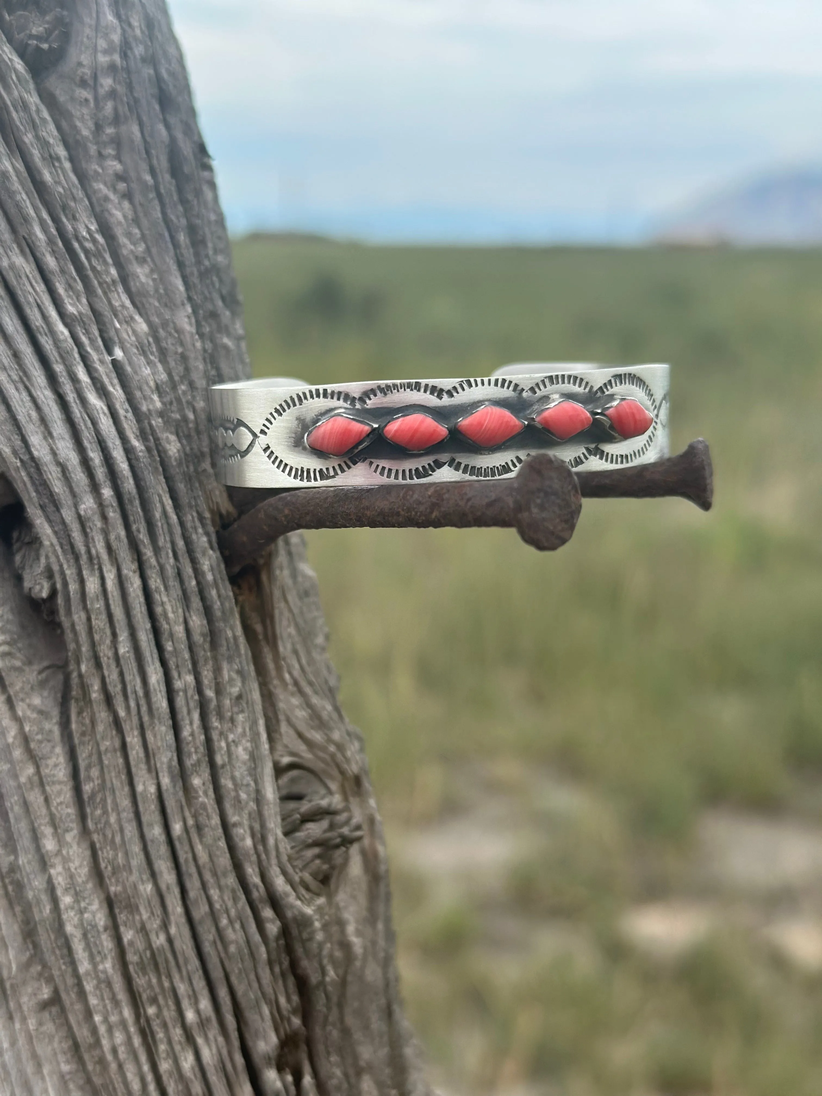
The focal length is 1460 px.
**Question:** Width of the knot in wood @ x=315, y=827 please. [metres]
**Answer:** 0.010 metres

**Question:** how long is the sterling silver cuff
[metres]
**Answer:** 0.061 metres

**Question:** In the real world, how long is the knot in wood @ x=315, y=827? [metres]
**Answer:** 0.017 metres

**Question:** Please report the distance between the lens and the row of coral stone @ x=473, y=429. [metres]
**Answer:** 0.193 metres

